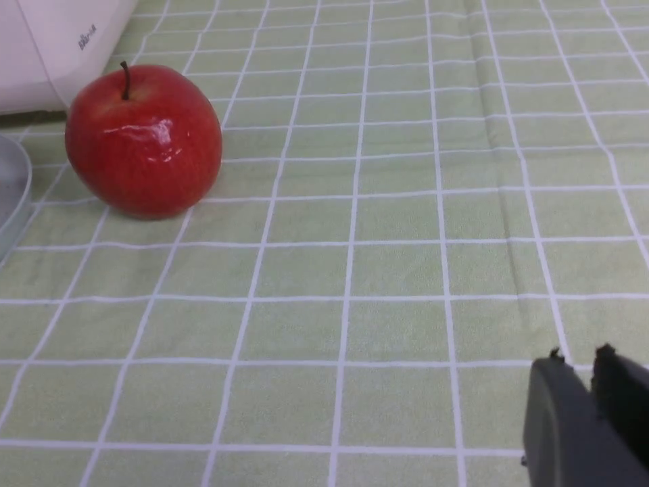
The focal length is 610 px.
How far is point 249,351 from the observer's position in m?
0.273

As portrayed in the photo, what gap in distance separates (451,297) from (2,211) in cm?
26.2

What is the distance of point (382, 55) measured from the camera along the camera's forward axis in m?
0.471

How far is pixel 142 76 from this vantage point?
12.77 inches

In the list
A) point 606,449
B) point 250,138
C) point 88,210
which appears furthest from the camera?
point 250,138

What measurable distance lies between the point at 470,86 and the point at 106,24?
0.271 metres

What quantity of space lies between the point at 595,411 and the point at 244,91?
40.0 cm

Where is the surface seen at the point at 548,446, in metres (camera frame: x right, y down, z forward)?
(0.032, 0.029, 0.086)

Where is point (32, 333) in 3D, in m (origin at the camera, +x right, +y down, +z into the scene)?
(-0.140, 0.043, 0.297)

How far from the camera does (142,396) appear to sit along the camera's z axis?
262 millimetres

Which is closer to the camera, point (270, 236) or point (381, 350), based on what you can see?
point (381, 350)

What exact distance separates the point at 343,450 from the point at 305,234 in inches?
5.03

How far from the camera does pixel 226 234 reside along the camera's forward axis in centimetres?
33.4

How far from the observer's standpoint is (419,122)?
0.395m

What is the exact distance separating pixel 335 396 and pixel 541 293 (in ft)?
0.348

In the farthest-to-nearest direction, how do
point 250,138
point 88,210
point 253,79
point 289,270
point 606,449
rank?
point 253,79
point 250,138
point 88,210
point 289,270
point 606,449

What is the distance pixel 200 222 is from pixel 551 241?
0.612ft

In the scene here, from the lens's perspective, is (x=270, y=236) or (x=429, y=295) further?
(x=270, y=236)

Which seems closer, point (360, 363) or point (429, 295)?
point (360, 363)

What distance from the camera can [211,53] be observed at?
50.7cm

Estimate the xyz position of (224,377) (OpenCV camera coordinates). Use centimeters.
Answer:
(-4.3, 5.8, 26.4)

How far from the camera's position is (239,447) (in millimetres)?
238

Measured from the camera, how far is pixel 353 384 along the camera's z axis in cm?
25.4
